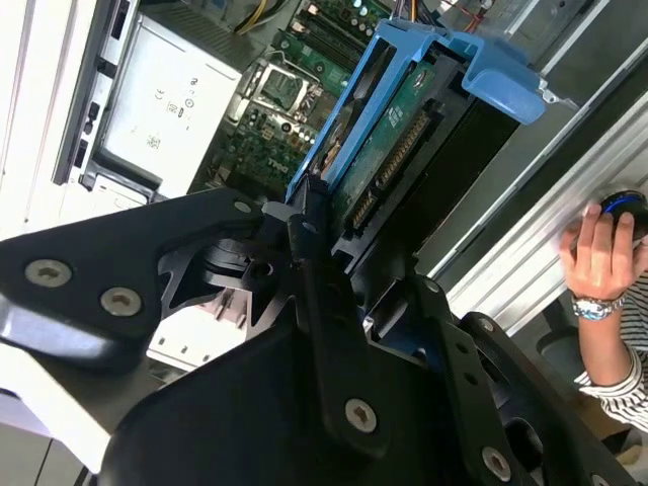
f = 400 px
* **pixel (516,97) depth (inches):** 4.0
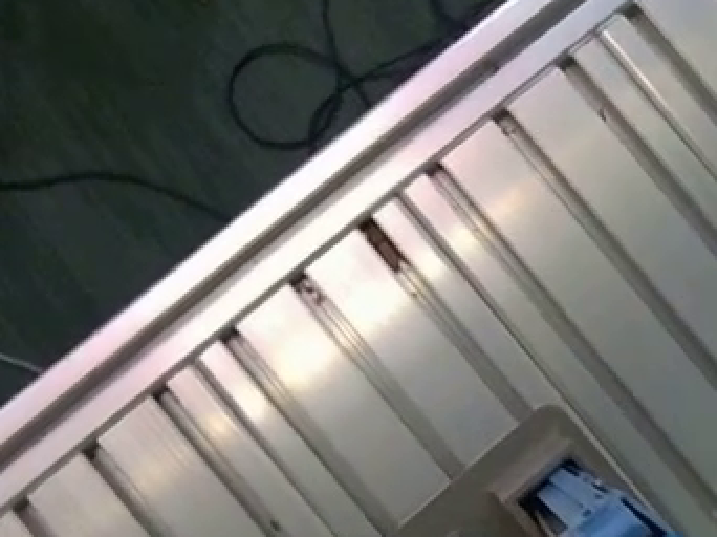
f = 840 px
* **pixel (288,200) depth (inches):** 15.4
